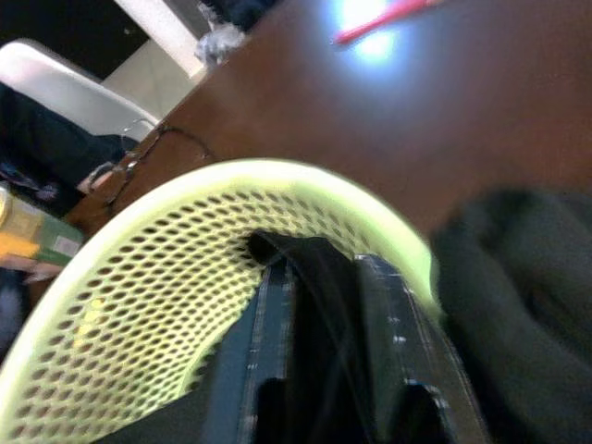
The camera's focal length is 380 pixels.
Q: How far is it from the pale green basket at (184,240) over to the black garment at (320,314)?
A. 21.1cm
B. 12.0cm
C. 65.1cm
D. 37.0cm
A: A
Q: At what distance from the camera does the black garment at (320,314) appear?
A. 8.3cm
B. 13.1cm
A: A
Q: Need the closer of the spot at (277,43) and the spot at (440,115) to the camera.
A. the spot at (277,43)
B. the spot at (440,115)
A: B
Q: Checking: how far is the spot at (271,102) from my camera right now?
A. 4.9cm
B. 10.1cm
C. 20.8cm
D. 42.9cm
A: D
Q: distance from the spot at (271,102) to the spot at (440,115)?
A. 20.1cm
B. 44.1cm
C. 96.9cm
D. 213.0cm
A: A
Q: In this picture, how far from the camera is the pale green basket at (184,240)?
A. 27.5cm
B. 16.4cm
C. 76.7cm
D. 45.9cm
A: A
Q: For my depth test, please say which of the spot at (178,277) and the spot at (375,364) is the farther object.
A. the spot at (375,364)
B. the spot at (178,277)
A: B
